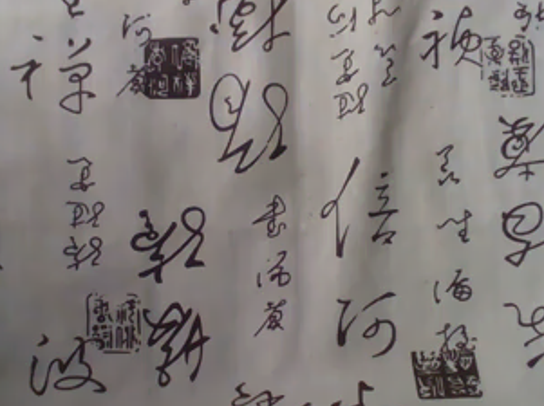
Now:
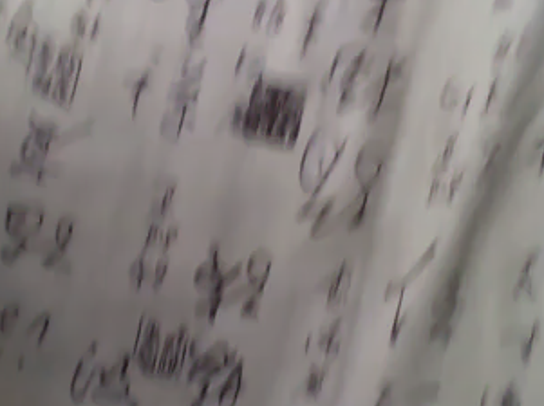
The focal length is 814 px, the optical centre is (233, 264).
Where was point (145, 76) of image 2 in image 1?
[32, 57]
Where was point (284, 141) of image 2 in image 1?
[188, 91]
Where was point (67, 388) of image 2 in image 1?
[27, 385]
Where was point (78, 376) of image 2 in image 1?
[35, 370]
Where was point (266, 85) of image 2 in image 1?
[157, 41]
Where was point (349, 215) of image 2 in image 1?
[270, 147]
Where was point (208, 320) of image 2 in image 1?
[155, 283]
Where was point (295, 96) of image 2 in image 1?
[189, 45]
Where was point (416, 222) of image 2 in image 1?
[333, 138]
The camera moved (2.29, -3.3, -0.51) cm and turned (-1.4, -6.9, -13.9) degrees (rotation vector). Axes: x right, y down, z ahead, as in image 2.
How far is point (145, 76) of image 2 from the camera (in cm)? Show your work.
Match in image 1: (32, 57)
Lens distortion: small
With the camera's turn undone = (32, 57) rotated by (1.4, 6.9, 13.9) degrees = (188, 10)
Parallax in y = 10 - 76 = -66 px
Pixels from centre = 10 - 264 = -254 px
Depth = (focal length · move down - pixels from centre · move ahead) / parallax = (814 · (-3.3) - (-254) · (-0.51)) / (-66) = (-2686.2 - 129.54) / (-66) = -2815.74 / (-66) = 42.7 cm
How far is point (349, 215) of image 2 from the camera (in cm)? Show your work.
Match in image 1: (270, 147)
Lens distortion: small
With the camera's turn undone = (270, 147) rotated by (1.4, 6.9, 13.9) degrees = (399, 149)
Parallax in y = 149 - 215 = -66 px
Pixels from centre = 149 - 264 = -115 px
Depth = (focal length · move down - pixels from centre · move ahead) / parallax = (814 · (-3.3) - (-115) · (-0.51)) / (-66) = (-2686.2 - 58.65) / (-66) = -2744.85 / (-66) = 41.6 cm
